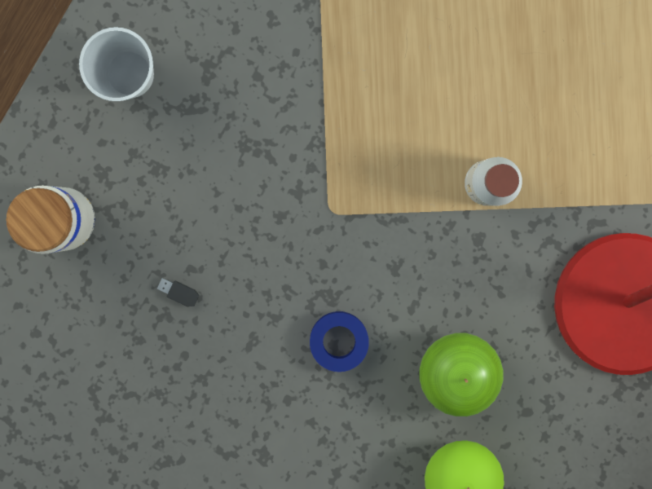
What is the distance between the camera and the jar seen at (50,219)? Don't use digits.
One hundred twelve centimetres.
Checking: how far is the cup seen at (116,64) from my camera right now? Don't use digits.
One hundred twenty-three centimetres.
How far is it from the bottle seen at (493,182) over to the jar seen at (50,219)? Don't use digits.
Forty centimetres.
Camera-to-bottle seen at (493,182) range? Don't use digits.
One hundred thirteen centimetres.
